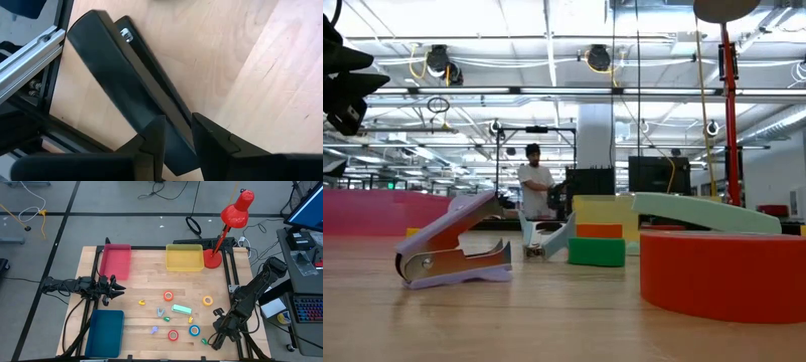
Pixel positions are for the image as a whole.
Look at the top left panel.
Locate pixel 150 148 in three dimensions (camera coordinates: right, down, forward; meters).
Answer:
(-0.005, 0.022, 0.061)

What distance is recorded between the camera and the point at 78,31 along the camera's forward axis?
4.33 inches

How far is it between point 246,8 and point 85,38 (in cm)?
13.0

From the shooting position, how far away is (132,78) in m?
0.11

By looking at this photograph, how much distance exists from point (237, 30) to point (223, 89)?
0.172ft

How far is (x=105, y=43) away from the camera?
0.349ft

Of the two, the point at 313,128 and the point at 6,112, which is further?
the point at 6,112

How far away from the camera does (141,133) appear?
0.07 metres

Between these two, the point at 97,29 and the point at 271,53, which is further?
the point at 271,53

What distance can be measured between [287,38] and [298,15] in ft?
0.06

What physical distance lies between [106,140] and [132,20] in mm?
142

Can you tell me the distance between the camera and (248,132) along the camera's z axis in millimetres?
151

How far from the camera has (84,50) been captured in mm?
112

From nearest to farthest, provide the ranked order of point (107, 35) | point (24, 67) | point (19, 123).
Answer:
point (107, 35) < point (24, 67) < point (19, 123)

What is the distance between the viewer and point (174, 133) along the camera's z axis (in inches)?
4.49

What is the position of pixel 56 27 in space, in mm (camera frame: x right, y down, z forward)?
(-119, -73, 182)

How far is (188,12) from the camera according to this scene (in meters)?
0.15
